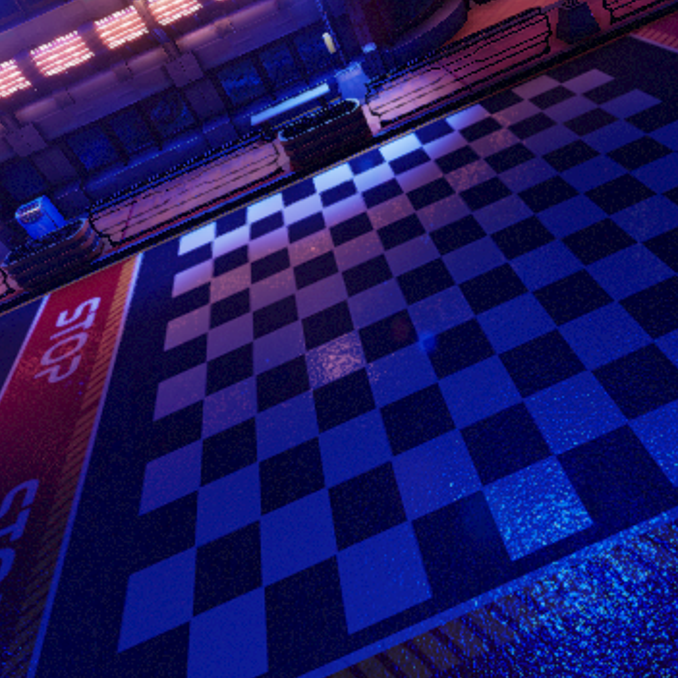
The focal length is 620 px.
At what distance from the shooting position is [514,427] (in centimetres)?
768

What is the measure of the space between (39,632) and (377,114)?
12.3 metres

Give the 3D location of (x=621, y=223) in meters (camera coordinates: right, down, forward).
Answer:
(4.54, -1.87, 9.41)

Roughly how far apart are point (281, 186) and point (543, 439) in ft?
34.3

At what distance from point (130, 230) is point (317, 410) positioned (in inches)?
397

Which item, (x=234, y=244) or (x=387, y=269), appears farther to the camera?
(x=234, y=244)

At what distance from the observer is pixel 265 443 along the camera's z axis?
9334 millimetres

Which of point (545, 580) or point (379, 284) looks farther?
point (379, 284)

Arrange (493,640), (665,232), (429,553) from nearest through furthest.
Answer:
(493,640) < (429,553) < (665,232)

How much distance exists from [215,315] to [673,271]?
26.9ft

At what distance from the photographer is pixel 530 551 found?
6.60 metres

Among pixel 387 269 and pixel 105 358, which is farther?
pixel 105 358

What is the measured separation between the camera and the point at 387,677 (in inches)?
253

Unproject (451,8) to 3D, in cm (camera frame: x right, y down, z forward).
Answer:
(364, -1077, 1849)

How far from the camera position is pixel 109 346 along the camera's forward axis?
1321 cm

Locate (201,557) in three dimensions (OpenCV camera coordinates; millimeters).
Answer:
(-1658, 2621, 8402)

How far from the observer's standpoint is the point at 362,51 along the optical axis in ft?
58.1

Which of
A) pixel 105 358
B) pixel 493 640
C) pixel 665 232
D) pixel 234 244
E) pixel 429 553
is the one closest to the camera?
pixel 493 640

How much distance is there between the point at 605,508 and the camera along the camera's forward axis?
654 centimetres

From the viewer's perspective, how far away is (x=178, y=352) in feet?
39.3

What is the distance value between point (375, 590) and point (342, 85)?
13.9m

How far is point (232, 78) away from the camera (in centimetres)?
1836

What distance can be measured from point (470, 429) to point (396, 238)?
4915 millimetres
